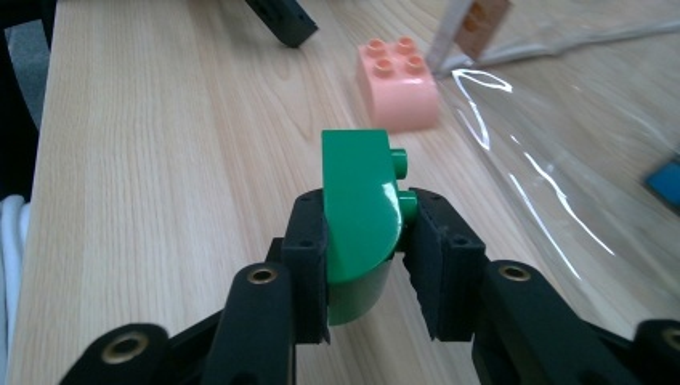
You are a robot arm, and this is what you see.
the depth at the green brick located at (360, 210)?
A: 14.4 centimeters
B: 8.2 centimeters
B: 8.2 centimeters
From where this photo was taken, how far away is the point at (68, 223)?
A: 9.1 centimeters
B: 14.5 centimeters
B: 14.5 centimeters
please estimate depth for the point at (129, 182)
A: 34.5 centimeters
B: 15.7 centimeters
B: 15.7 centimeters
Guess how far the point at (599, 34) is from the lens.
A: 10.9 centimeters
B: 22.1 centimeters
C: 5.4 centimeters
B: 22.1 centimeters
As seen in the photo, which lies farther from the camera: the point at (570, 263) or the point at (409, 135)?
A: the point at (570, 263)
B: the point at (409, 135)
B: the point at (409, 135)
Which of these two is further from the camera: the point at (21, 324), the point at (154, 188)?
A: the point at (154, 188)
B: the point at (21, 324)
A: the point at (154, 188)
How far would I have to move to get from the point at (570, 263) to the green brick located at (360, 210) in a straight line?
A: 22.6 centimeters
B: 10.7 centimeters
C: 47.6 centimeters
B: 10.7 centimeters
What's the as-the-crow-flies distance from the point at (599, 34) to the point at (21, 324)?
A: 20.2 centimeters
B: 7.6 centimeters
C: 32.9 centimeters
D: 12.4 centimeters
C: 32.9 centimeters
